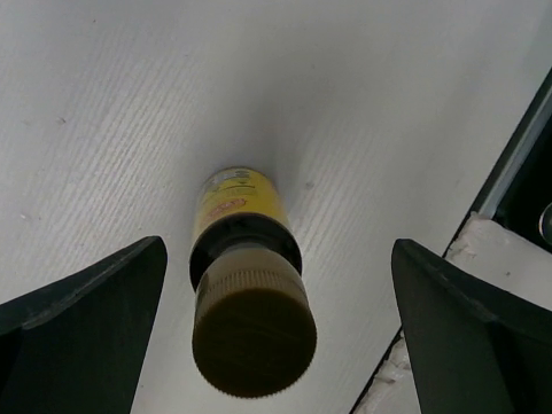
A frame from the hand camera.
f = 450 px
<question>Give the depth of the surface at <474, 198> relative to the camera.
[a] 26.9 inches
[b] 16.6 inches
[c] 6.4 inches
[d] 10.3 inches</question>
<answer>d</answer>
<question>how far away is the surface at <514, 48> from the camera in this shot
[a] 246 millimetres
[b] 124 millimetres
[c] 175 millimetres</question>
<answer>a</answer>
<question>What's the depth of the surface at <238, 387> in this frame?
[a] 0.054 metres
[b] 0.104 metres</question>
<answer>b</answer>
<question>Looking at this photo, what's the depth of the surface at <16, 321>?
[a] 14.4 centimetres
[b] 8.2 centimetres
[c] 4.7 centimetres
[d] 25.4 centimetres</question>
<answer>b</answer>
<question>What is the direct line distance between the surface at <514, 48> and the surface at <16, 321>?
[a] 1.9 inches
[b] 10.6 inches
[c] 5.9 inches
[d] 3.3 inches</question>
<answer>b</answer>
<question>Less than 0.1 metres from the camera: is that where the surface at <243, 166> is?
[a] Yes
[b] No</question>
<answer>b</answer>
